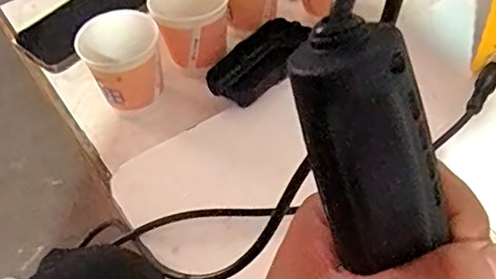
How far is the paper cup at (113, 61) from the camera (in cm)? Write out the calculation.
Endpoints: (118, 10), (118, 111)
True span ~ 9.1 cm
Span in pixels = 111 - 10 = 101 px
Focal length ~ 580 px
Depth = focal length * true span / span in pixels = 580 * 9.1 / 101 = 52.3 cm
